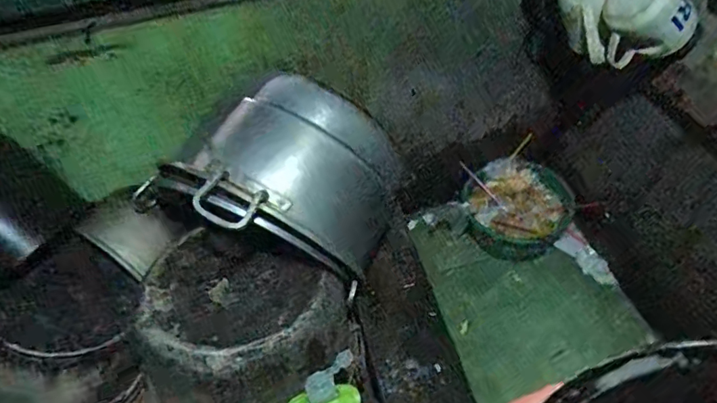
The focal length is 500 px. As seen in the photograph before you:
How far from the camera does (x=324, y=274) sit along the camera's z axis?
0.701m

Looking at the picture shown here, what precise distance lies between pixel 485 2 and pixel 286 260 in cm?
60.3

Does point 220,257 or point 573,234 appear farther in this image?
point 573,234

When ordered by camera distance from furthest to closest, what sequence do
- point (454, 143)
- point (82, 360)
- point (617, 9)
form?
point (454, 143), point (82, 360), point (617, 9)

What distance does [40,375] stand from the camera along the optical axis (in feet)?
2.340

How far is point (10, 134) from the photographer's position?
2.690 ft

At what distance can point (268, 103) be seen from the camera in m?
0.675

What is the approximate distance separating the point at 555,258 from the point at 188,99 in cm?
81.5

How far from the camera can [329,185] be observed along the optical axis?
65.4 centimetres

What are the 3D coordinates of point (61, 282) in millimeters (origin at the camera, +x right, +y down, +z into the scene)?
(-440, 120, 756)

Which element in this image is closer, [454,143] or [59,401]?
[59,401]

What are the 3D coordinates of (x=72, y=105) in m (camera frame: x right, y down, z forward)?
(-0.449, -0.150, 0.794)

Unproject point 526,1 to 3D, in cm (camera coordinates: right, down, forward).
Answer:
(31.8, -37.9, 93.6)

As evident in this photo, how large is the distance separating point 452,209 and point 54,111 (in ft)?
2.541

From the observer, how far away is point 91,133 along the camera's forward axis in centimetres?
85.2

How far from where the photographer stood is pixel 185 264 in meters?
0.722

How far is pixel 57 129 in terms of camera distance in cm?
83.3

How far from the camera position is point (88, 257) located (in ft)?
2.487

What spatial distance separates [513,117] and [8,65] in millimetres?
928

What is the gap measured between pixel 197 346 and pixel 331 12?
0.560m

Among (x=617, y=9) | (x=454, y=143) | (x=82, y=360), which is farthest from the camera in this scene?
(x=454, y=143)

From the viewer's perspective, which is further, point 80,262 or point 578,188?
point 578,188

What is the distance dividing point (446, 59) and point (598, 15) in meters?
0.357
